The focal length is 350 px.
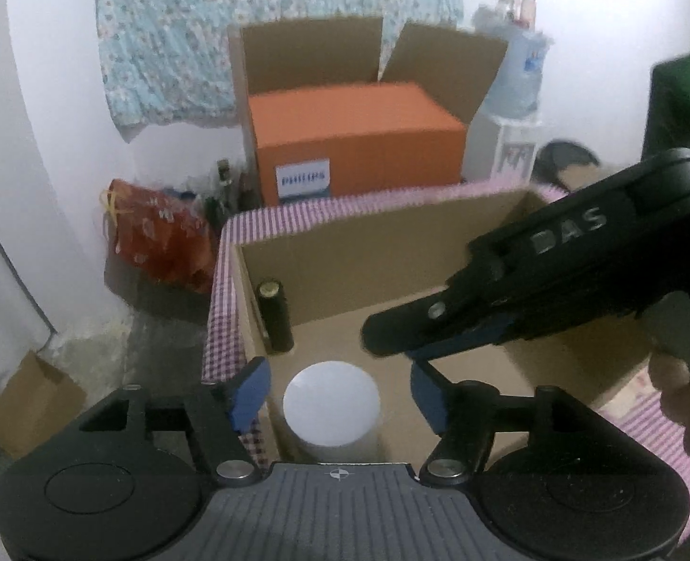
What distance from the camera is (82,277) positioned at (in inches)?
31.99

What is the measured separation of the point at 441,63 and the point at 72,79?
101.8 centimetres

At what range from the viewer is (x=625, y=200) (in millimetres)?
72

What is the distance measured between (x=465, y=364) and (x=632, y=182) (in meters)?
0.271

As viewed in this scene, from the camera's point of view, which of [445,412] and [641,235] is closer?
[641,235]

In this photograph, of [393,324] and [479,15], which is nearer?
[393,324]

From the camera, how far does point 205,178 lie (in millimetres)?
1316

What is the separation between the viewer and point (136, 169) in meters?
1.202

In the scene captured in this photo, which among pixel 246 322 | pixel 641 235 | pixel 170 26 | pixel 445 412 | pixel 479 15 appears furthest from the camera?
pixel 479 15

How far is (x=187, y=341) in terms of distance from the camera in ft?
3.076

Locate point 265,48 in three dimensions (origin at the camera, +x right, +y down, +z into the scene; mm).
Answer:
(-204, -605, 770)

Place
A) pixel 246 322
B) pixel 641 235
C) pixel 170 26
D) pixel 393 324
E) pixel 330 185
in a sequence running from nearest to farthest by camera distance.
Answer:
pixel 641 235 < pixel 393 324 < pixel 246 322 < pixel 330 185 < pixel 170 26

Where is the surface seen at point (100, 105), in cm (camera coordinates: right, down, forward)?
(-82.3, -59.3, 88.9)

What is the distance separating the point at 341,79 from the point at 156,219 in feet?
2.135

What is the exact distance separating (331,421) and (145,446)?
0.125 meters

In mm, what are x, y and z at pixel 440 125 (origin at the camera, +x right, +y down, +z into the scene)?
(192, -311, 653)

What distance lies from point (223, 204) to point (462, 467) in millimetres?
1297

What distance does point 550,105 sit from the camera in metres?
1.490

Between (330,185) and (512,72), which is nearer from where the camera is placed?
(330,185)

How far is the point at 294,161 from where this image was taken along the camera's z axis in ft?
1.998

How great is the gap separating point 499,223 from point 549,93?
1676 mm

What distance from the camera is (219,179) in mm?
1264

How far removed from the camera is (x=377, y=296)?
0.371m
